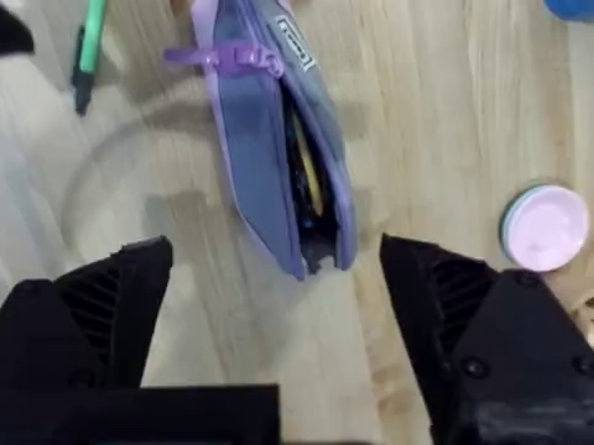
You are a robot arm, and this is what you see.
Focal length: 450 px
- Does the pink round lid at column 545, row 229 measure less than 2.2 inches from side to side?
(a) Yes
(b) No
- b
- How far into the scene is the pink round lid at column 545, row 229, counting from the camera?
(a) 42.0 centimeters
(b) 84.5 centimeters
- a
